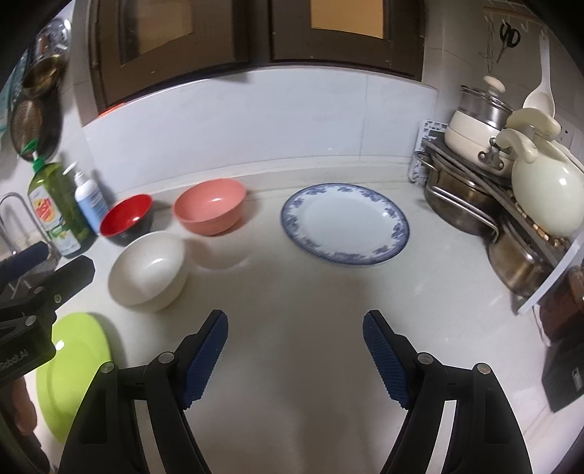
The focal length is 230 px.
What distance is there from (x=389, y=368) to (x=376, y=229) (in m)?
0.297

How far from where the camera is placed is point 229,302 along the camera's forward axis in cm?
26.2

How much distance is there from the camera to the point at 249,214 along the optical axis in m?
0.385

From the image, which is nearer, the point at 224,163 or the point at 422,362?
the point at 422,362

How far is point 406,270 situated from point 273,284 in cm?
18.5

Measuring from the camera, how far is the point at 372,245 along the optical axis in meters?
0.323

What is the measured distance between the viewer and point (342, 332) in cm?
23.3

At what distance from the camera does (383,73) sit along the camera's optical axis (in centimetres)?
31.1

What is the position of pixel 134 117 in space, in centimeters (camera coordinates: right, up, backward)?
(-29.3, 24.4, -27.4)

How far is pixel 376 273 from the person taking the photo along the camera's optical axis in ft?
0.946

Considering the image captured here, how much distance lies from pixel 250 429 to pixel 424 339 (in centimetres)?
21.2

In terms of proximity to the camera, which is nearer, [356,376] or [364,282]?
[356,376]

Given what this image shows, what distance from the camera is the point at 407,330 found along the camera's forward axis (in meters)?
0.228

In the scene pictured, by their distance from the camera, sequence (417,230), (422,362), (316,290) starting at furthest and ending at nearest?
(417,230) → (316,290) → (422,362)

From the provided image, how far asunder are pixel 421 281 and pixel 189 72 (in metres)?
0.480

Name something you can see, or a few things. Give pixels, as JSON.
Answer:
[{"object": "green plate", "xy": [73, 368]}]

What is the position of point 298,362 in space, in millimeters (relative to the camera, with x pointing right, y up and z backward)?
(4, -114, -211)

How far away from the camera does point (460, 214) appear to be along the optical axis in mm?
331
